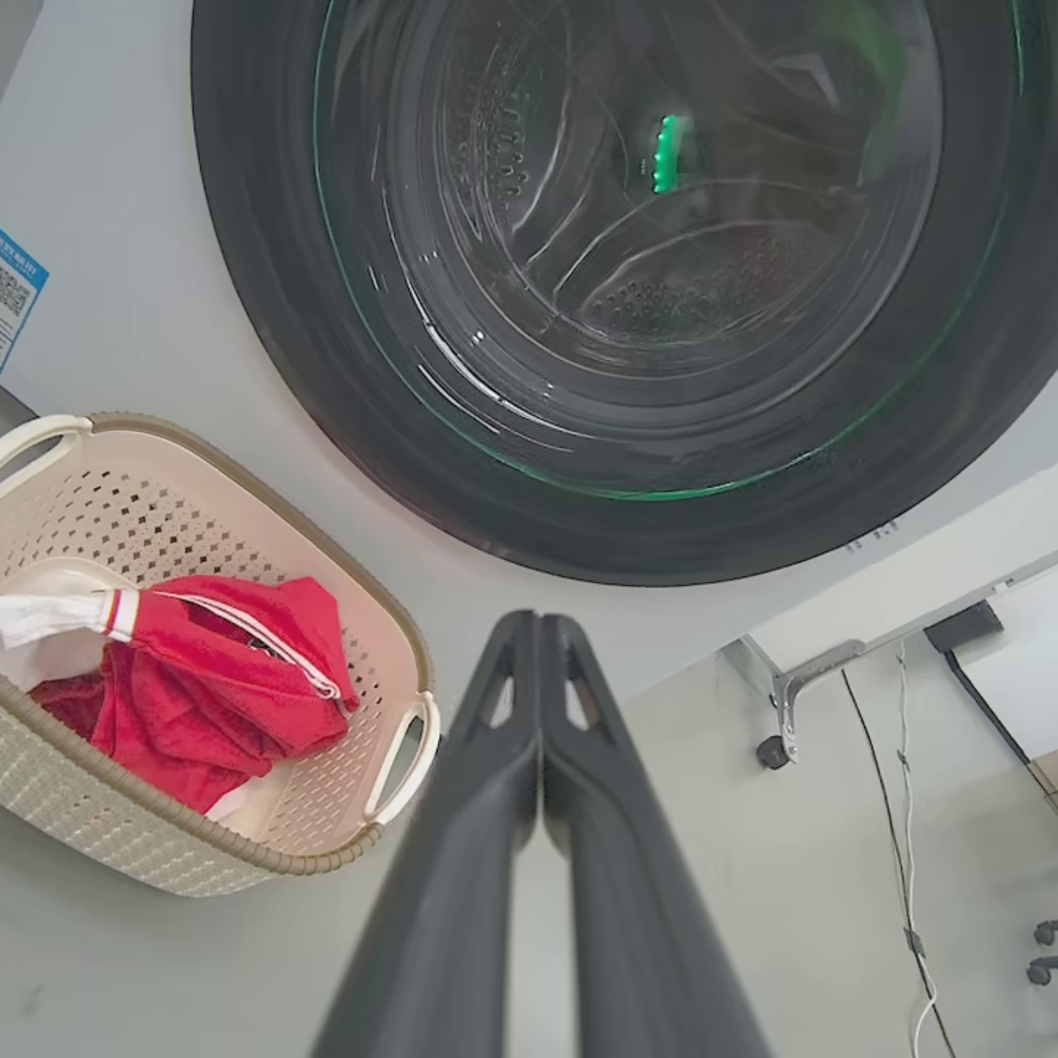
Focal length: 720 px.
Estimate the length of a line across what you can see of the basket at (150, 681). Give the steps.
Actual span ≈ 22.9 cm
Endpoints: (42, 829), (282, 503)
Span in pixels = sqrt((282 - 42)^2 + (829 - 503)^2) = 405 px
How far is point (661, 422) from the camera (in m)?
0.451
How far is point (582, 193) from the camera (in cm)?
43.0
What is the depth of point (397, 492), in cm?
47.3
